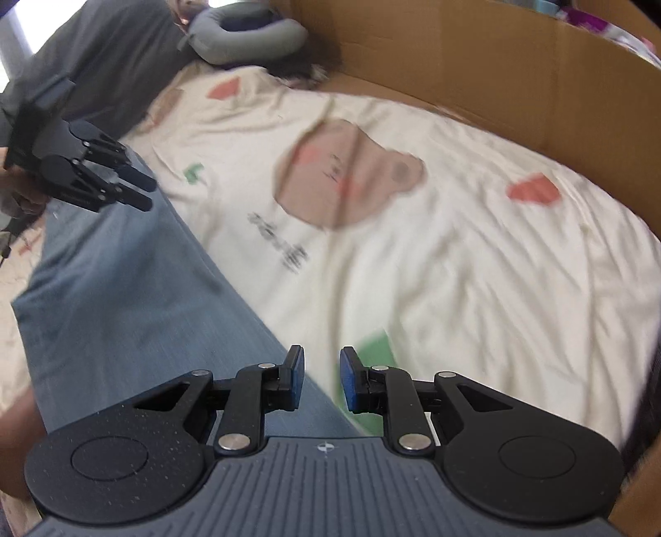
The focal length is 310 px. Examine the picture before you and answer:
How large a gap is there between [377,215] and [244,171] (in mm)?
188

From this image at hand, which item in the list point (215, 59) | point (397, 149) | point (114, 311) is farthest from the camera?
point (215, 59)

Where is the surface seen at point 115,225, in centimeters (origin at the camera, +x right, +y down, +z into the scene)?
(-29.4, -7.7, 33.9)

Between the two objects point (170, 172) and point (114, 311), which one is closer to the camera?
point (114, 311)

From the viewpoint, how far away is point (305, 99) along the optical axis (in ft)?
1.501

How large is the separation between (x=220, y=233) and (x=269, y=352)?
152 millimetres

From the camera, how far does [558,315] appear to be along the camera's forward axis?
208mm

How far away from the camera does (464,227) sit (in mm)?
271

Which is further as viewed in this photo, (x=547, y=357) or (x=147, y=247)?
(x=147, y=247)

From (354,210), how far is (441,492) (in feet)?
0.913

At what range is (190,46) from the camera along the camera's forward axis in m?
0.492

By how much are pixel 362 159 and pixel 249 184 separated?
0.454 ft

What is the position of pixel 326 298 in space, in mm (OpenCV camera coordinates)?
(-3, 13, 248)

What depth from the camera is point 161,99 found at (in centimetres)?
54.0

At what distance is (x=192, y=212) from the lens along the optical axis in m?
0.335

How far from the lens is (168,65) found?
499mm

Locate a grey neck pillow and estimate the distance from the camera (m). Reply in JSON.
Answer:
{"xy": [247, 37], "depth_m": 0.453}

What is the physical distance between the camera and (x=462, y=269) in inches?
9.72
